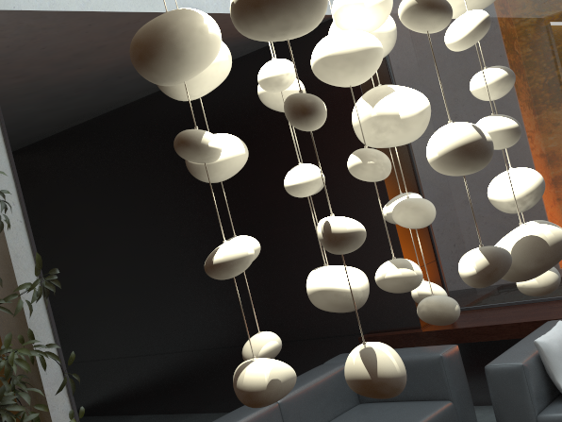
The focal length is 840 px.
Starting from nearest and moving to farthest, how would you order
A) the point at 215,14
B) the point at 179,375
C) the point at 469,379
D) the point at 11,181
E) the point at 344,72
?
the point at 344,72
the point at 11,181
the point at 215,14
the point at 469,379
the point at 179,375

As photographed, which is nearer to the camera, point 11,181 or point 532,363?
point 11,181

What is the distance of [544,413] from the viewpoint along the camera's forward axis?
4386mm

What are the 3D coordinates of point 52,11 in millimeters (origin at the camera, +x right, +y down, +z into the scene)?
(-1165, -1013, 4214)

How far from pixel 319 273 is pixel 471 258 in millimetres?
328

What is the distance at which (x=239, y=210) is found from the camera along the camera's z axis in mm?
7155

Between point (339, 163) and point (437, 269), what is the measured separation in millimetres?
1129

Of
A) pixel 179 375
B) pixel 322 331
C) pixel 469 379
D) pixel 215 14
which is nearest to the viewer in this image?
pixel 215 14

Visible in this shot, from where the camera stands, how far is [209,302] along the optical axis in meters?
7.57

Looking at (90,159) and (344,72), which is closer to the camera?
(344,72)

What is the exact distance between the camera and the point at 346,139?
6364 millimetres

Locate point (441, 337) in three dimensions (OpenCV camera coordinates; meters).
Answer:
(1.15, 0.90, 6.04)

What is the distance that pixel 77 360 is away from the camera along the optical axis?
353 inches

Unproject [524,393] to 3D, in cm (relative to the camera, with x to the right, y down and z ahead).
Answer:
(127, 95, 440)

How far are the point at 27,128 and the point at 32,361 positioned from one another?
4.56 meters

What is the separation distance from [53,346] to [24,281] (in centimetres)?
35

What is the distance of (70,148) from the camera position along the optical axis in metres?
8.44

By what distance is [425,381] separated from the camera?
512cm

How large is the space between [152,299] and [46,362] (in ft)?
13.9

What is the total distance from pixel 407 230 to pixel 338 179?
2.14 ft

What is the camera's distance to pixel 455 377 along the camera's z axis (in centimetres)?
508

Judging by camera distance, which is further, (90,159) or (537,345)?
(90,159)

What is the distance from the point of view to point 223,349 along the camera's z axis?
24.9 ft
